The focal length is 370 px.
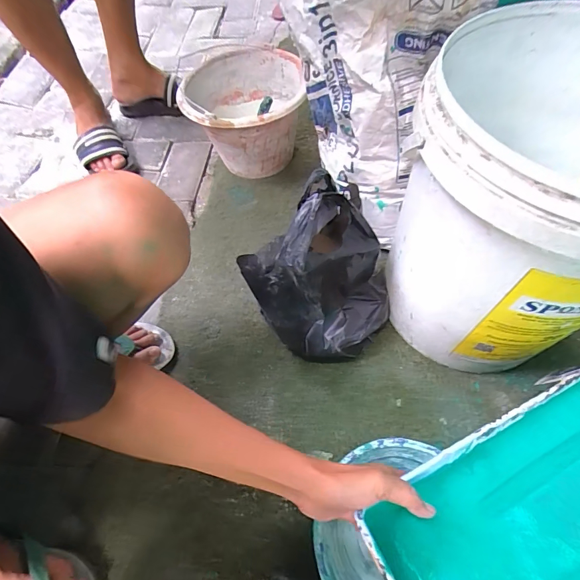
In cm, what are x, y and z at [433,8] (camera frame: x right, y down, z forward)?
(15.2, -30.0, 39.5)

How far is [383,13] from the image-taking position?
421 millimetres

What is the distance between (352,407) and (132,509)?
332mm

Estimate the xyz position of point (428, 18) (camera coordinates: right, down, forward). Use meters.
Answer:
(0.152, -0.299, 0.408)

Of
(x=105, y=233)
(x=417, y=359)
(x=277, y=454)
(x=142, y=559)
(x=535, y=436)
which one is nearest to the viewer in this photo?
(x=105, y=233)

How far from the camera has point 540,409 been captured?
1.393ft

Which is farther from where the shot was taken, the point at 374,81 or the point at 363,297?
the point at 363,297

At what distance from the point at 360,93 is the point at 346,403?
432 millimetres

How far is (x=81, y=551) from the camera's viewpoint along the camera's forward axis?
47.8cm

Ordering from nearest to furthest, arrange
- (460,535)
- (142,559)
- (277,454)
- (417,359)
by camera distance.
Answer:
(277,454) < (460,535) < (142,559) < (417,359)

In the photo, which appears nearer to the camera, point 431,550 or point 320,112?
point 431,550

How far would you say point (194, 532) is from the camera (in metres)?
0.475

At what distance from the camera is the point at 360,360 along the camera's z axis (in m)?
0.579

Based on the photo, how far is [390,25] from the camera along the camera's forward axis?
1.413 ft

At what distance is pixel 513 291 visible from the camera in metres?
0.368

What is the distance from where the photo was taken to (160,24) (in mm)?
1283

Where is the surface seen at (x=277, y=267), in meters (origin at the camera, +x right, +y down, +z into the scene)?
(-0.015, -0.027, 0.444)

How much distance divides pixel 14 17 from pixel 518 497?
3.375ft

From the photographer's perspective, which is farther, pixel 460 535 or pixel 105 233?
pixel 460 535

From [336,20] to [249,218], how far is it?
1.306 feet

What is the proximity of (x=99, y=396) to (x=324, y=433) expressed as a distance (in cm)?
34.3

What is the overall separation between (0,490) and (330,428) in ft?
1.530

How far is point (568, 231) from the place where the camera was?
275 millimetres
